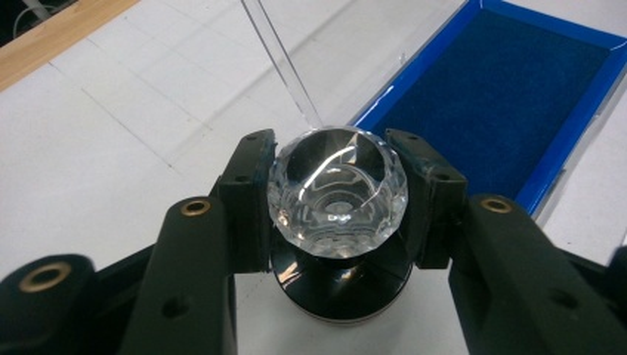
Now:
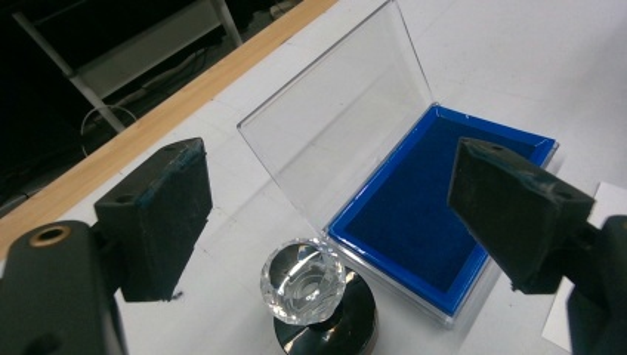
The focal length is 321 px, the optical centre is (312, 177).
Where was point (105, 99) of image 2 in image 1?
[41, 0]
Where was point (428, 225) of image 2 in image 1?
[471, 140]
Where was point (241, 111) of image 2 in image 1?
out of view
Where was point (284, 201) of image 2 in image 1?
[276, 108]
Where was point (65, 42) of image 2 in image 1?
out of view
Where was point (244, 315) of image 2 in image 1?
hidden
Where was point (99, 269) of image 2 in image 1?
on the gripper
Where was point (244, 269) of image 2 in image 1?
hidden
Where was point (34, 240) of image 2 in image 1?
on the gripper
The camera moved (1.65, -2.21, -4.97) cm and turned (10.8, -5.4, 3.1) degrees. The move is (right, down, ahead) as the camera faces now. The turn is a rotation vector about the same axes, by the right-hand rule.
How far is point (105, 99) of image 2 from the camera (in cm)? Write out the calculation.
Match in image 1: (41, 0)
Lens distortion: small
Corrected for the turn = (41, 0) rotated by (-10.8, 5.4, -3.1) degrees = (100, 93)
Shift in y = 93 - 99 = -6 px, too small to triangulate
Estimated depth ≈ 147.4 cm
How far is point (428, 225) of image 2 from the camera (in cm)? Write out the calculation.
Match in image 1: (471, 140)
Lens distortion: small
Corrected for the turn = (471, 140) rotated by (-10.8, 5.4, -3.1) degrees = (509, 191)
Shift in x = 509 - 428 = 81 px
Pixels from centre = 509 - 312 = 197 px
Depth = (focal length * move right - pixels from centre * move ahead) / shift = (321 * 1.65 - 197 * (-4.97)) / 81 = (529.65 - (-979.09)) / 81 = 1508.74 / 81 = 18.6 cm
